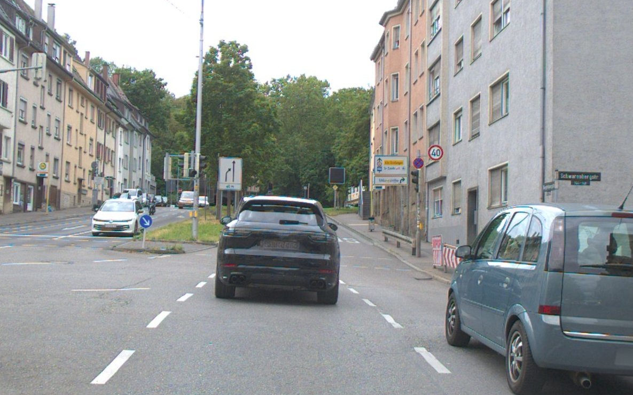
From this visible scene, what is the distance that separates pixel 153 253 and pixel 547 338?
2109 centimetres

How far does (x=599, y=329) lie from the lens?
21.5 ft

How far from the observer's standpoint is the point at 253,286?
42.8 feet

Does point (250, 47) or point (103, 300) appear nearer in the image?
point (103, 300)

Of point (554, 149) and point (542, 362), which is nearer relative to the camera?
point (542, 362)

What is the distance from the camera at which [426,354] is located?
9.04m

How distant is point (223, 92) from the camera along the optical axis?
46835mm

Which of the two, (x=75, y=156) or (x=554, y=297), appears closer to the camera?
(x=554, y=297)

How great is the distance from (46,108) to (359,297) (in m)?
54.5

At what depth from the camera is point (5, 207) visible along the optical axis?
55641mm

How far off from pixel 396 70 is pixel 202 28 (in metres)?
20.5

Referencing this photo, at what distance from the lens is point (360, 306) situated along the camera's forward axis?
1360cm

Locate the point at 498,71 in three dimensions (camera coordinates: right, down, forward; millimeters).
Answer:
(5941, -3910, 28348)

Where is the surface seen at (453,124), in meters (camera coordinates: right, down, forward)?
(5.60, -2.84, 35.54)

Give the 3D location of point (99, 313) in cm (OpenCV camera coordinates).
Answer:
(-273, 139, 1075)

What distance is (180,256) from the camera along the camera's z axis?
85.2 feet

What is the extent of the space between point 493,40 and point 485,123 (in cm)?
273

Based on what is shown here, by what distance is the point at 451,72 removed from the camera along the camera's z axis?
3605 cm

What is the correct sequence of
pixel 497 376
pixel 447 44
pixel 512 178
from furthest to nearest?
pixel 447 44
pixel 512 178
pixel 497 376

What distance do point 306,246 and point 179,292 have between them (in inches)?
112

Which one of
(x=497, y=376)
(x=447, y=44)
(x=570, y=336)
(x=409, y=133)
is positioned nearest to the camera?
(x=570, y=336)

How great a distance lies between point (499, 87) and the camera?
28.6m

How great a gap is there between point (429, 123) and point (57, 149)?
3864cm
